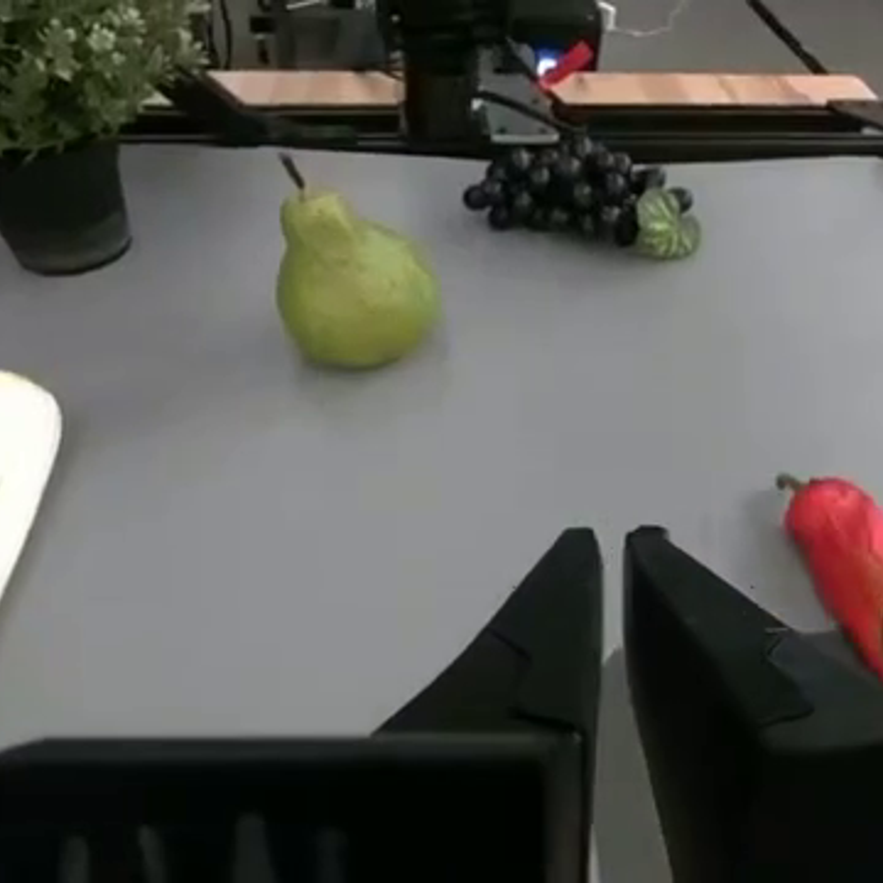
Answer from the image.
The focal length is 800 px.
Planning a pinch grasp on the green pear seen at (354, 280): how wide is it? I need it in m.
Somewhere near 0.078 m.

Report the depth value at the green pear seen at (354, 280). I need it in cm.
38.3 cm from the camera.

